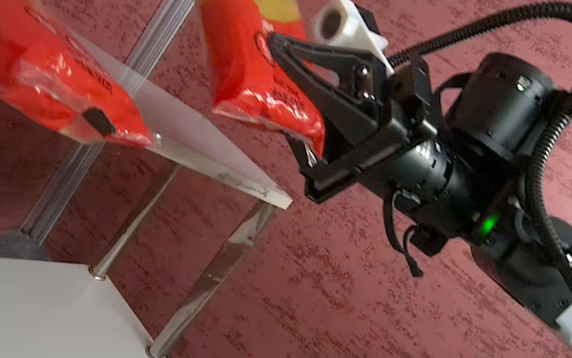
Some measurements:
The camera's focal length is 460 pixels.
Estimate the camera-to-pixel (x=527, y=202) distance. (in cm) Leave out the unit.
33.3
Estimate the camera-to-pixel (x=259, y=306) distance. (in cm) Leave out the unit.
75.5
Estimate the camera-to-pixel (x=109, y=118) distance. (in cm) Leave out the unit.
21.6
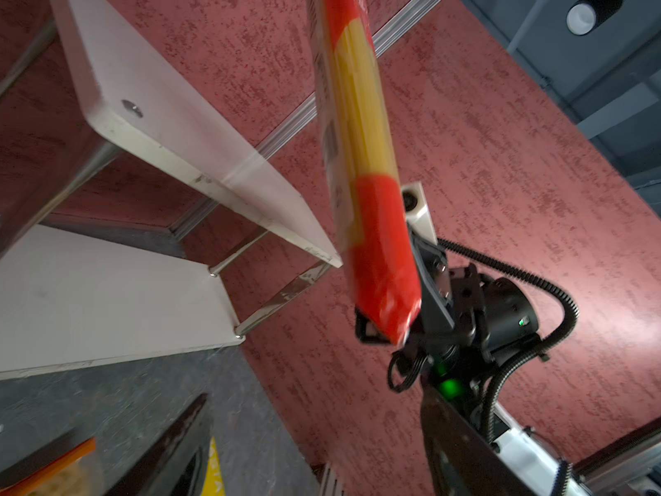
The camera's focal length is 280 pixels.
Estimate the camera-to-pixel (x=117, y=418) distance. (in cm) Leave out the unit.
38.0
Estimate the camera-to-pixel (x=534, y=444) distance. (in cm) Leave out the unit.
29.6
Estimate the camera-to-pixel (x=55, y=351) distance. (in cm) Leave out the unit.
30.4
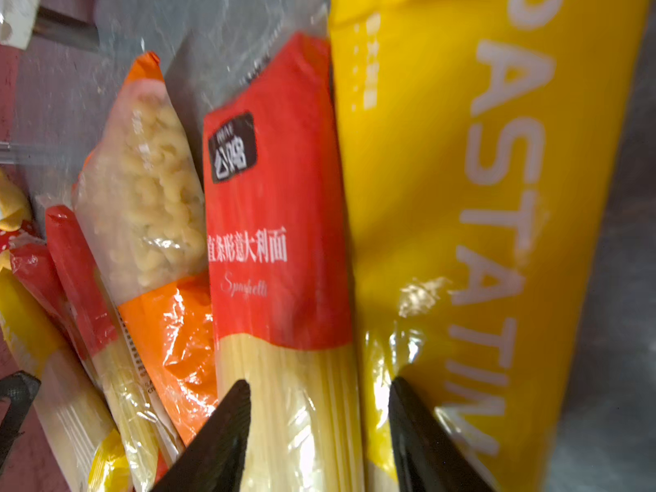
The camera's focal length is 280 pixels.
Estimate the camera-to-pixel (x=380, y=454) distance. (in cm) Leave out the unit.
10.5
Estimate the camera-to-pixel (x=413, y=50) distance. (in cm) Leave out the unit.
8.0
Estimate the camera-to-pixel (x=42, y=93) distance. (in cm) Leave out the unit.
40.2
